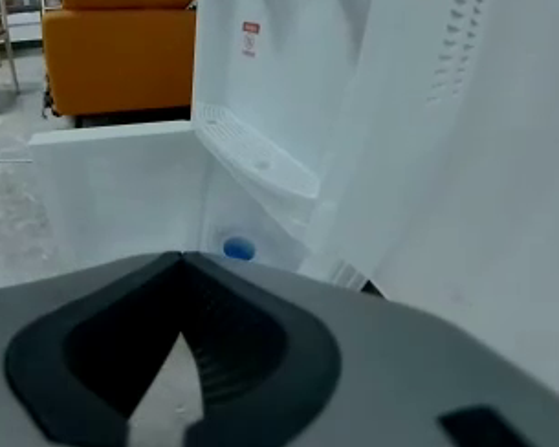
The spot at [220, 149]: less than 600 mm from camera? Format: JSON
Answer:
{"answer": true}
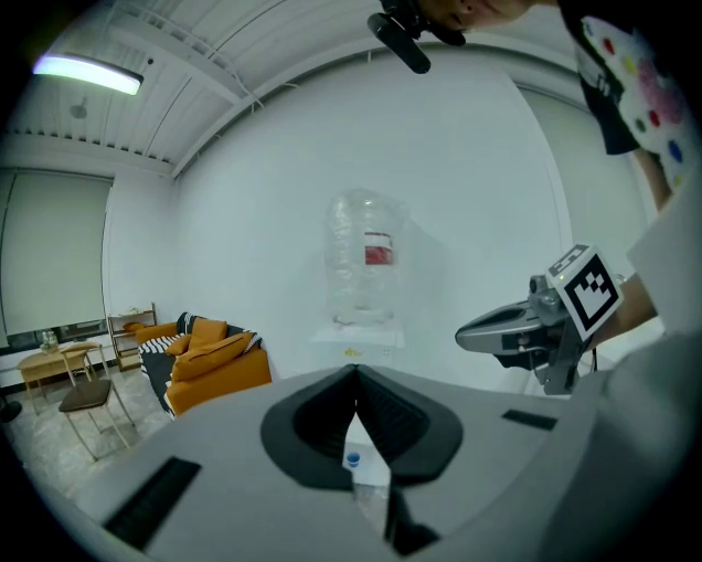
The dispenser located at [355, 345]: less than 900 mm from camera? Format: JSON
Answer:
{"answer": true}
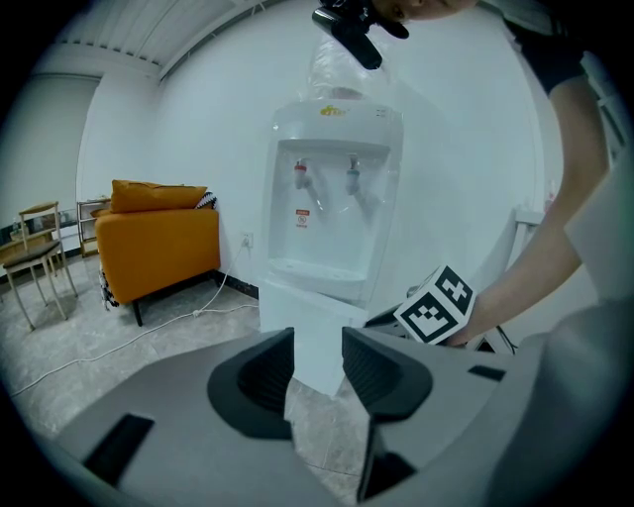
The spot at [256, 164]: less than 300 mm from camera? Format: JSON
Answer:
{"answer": false}
